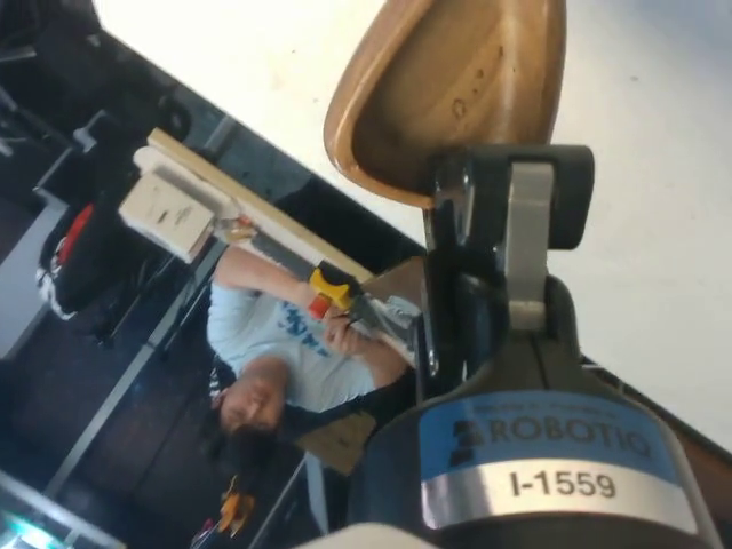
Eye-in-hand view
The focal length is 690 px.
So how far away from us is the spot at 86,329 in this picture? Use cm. 421.4
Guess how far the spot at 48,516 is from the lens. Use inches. 164.2
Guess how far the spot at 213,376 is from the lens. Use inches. 87.1
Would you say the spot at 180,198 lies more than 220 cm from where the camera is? no
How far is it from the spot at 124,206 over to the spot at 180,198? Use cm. 9.9
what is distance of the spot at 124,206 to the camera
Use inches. 50.1
